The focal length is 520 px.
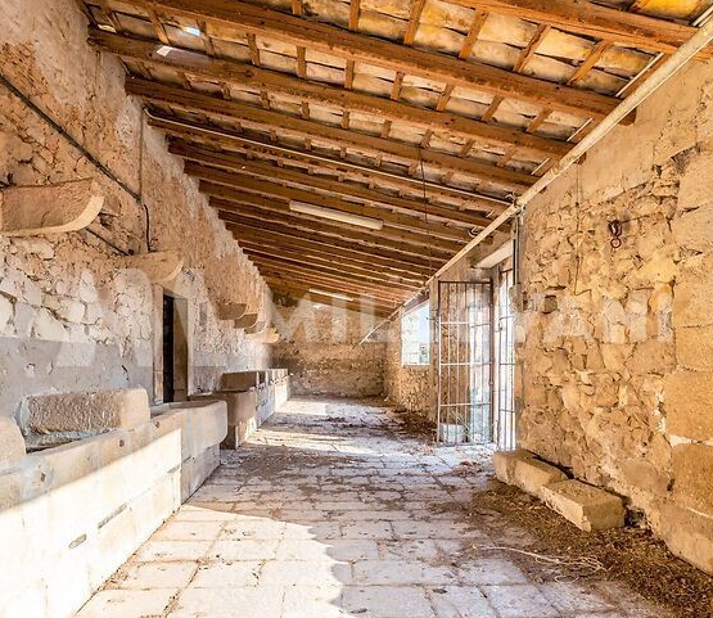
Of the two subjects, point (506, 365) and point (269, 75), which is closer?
point (269, 75)

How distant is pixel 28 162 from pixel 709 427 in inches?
158

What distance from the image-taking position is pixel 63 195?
2.87 metres

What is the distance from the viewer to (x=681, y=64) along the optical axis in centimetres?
252

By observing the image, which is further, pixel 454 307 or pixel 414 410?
pixel 414 410

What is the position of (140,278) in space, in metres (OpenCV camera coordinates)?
(-2.02, -0.29, 4.92)

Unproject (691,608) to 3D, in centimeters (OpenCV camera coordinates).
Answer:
(149, 133, 228)

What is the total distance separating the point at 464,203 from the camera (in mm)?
5441

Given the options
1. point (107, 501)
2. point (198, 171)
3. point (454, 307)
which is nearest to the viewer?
point (107, 501)

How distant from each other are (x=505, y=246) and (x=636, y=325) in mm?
2999

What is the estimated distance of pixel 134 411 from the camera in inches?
123

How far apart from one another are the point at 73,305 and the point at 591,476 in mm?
3803

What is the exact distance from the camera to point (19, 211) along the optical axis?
9.35 feet

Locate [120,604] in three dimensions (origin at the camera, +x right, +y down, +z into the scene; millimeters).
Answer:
(-1073, 1342, 2365)

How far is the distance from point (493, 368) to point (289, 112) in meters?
4.45

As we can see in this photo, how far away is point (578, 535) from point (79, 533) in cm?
280

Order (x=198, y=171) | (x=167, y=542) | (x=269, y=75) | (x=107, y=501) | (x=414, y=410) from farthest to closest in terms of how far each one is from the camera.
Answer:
(x=414, y=410), (x=198, y=171), (x=269, y=75), (x=167, y=542), (x=107, y=501)

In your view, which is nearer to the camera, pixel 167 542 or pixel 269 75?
pixel 167 542

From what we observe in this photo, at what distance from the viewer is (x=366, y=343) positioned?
16.8 metres

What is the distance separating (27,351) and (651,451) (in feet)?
12.1

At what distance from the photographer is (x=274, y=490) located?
4.43 m

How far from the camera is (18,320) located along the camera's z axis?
2997 millimetres

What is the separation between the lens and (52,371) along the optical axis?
11.0 feet
